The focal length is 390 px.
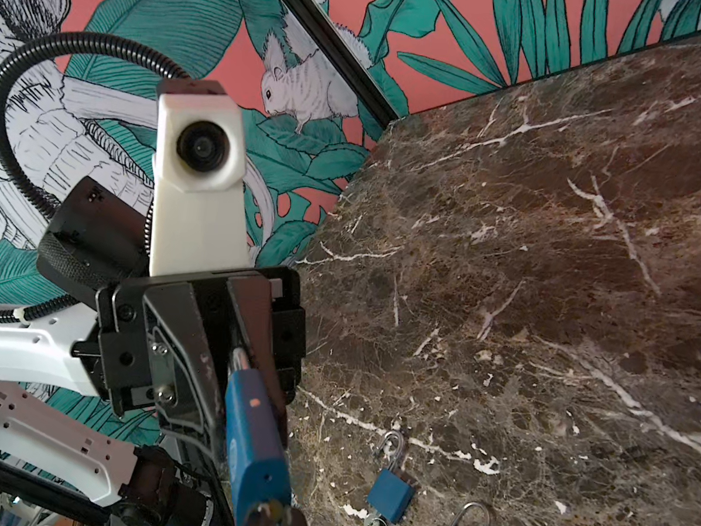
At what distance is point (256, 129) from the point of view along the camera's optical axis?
0.80 metres

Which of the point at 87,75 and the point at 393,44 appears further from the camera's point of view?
the point at 393,44

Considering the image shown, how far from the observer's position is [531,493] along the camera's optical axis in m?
0.31

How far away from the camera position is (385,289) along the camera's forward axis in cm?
57.5

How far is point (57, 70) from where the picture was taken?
0.60 metres

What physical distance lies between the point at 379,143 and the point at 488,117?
26.1 centimetres

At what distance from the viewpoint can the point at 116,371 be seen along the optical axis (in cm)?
16.6

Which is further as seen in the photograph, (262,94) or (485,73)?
(262,94)

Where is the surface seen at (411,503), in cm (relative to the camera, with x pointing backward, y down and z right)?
(-35.8, 20.5, 5.3)

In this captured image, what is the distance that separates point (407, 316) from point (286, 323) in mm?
324

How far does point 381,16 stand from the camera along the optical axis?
75.1 centimetres

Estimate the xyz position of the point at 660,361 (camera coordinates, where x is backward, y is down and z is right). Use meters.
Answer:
(-0.324, 0.067, 0.213)

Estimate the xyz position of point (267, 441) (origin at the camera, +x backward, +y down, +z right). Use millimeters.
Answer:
(-93, 42, -21)

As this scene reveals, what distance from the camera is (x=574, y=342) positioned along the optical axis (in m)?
0.37

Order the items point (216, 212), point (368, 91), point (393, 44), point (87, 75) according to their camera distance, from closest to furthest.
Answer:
1. point (216, 212)
2. point (87, 75)
3. point (393, 44)
4. point (368, 91)

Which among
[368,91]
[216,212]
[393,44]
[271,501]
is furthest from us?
[368,91]

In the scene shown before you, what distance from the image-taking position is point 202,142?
159 mm

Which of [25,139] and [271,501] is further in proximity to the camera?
[25,139]

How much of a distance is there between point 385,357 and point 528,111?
36.9cm

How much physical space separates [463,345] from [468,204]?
0.20 m

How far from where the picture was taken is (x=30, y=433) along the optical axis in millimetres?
345

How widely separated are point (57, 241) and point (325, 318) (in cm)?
44.8

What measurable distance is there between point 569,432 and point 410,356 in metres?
0.17
